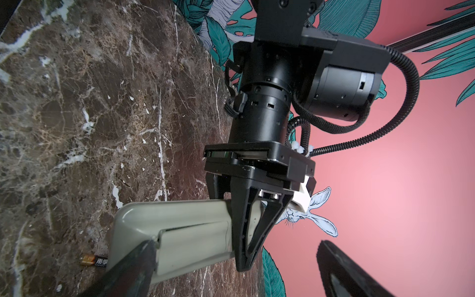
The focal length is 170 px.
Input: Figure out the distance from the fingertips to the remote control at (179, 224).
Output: It measures 4.1 cm.
